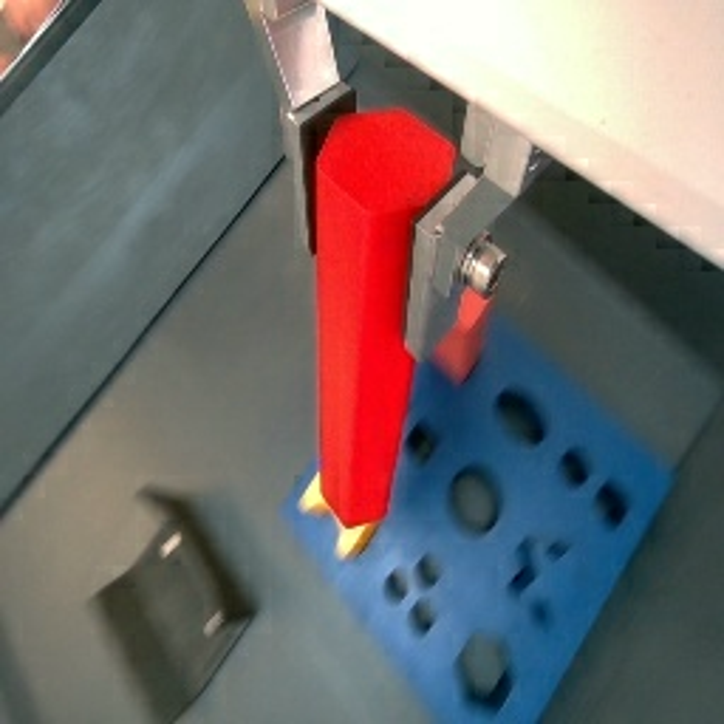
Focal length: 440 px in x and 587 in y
1. Camera-to-pixel (501,295) range (centimeters)? Return JSON.
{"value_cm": 45.0}
2. Along the viewing direction, how far away is pixel (634,530) (centimeters)? Return JSON.
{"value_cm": 33.8}
3. which one closer to camera, pixel (21,575) or pixel (626,465)? Return JSON.
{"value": "pixel (626,465)"}
